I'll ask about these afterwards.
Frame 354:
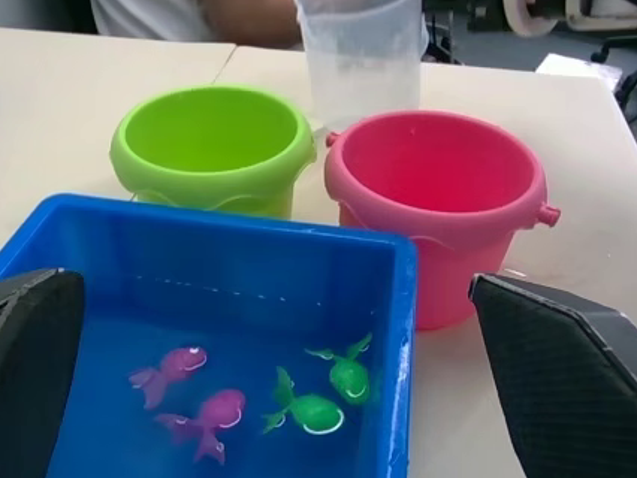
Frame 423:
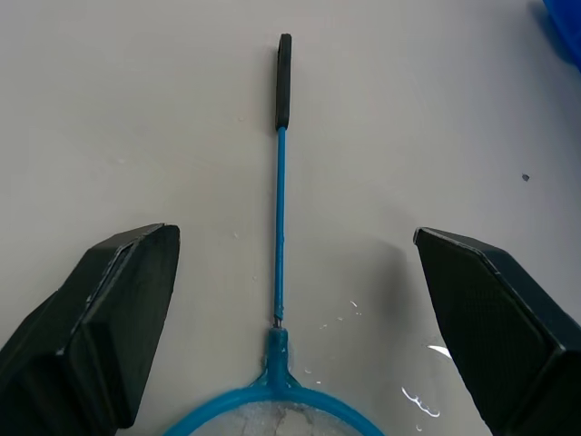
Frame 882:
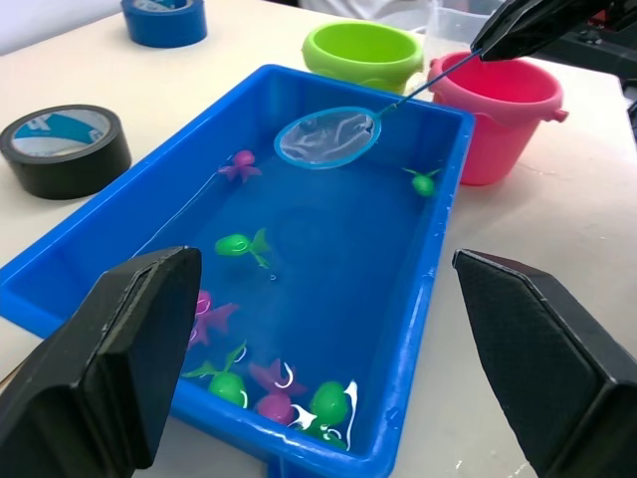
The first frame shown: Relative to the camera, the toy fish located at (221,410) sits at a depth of 28.6 centimetres.
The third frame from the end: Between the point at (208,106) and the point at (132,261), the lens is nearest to the point at (132,261).
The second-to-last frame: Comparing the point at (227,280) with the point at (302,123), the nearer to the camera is the point at (227,280).
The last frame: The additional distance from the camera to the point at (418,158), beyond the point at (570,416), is 28.7 centimetres.
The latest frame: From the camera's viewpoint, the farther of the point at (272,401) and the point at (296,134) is the point at (296,134).
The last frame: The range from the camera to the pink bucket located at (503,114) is 31.4 centimetres.
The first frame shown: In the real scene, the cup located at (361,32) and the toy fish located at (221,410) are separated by 27.8 centimetres, point to point.
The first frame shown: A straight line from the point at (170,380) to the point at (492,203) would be 21.6 centimetres long.
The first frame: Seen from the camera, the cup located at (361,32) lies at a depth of 42.2 centimetres.
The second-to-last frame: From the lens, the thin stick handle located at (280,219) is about 10.9 centimetres away.
